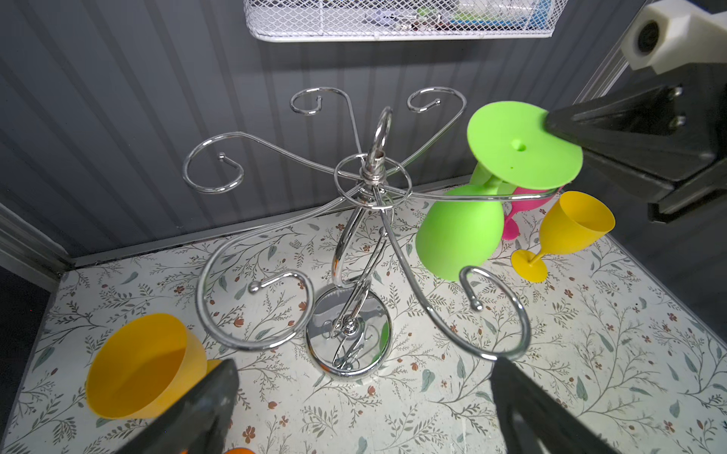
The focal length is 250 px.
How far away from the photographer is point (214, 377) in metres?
0.081

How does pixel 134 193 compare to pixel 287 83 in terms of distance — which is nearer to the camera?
pixel 287 83

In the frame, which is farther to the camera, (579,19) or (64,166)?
(579,19)

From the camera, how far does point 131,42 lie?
1.009 feet

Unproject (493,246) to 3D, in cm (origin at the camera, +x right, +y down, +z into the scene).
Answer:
(12.6, 1.7, 24.8)

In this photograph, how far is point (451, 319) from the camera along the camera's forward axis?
462mm

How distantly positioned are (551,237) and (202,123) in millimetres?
608

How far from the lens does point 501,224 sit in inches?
9.58

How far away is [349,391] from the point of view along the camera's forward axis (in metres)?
0.384

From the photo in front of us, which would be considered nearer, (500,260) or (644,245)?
(500,260)

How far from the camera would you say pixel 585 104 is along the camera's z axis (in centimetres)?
17.5

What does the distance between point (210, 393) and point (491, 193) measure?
22.3cm

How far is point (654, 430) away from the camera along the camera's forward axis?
1.266 feet

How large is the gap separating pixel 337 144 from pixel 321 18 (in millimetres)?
272

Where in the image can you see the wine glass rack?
[371, 173]

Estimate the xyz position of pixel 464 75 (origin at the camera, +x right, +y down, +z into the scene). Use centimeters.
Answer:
(19.7, -27.8, 49.8)

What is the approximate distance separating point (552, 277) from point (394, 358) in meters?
0.377

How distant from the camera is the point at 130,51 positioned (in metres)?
0.314
